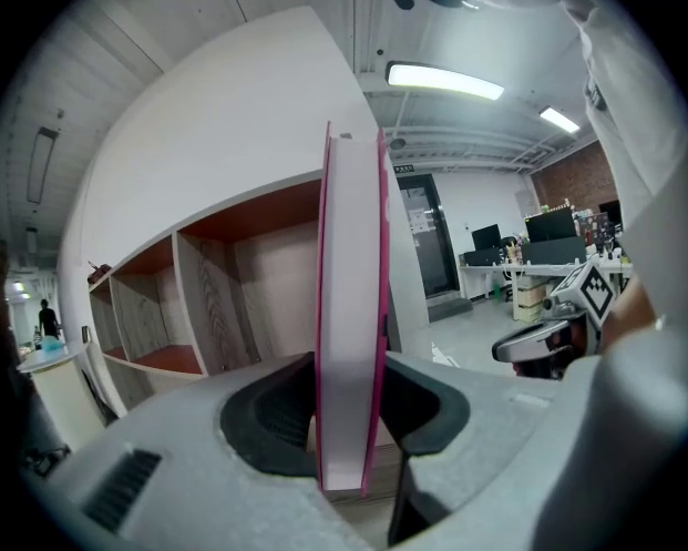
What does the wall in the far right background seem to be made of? It seems to be made of reddish-brown brick.
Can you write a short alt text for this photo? A robotic gripper holds a pink-covered book upright in front of a shelving unit in an office.
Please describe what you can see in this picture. Your gripper's dark jaws are holding a book with a pink cover, with open shelves in a white unit on the left and an office with desks, monitors and ceiling lights on the right.
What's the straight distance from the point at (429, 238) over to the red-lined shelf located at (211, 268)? 3471 mm
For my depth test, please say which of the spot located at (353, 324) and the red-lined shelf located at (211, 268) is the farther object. the red-lined shelf
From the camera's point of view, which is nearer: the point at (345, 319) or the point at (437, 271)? the point at (345, 319)
